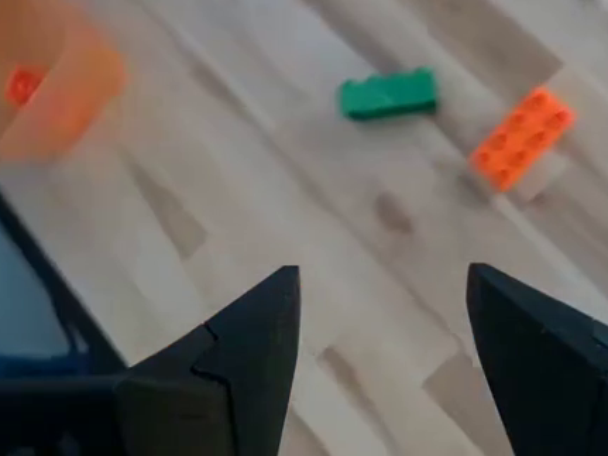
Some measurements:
[request] gripper pushed 10 inches where it points... still short of the red block seen at (524, 136)? Write 1 for yes and 0 for no.
[reply] 0
[request] In gripper-forward terms, how far away is the green block seen at (387, 95) from the tips?
[reply] 8.6 inches
[request] How far across, left or right, is the red block seen at (524, 136) from the jaws?
[reply] Right 4.0 inches
[request] What vertical correction in the tool frame aligns the tool tip with the green block seen at (387, 95)?
[reply] Up 0.7 inches
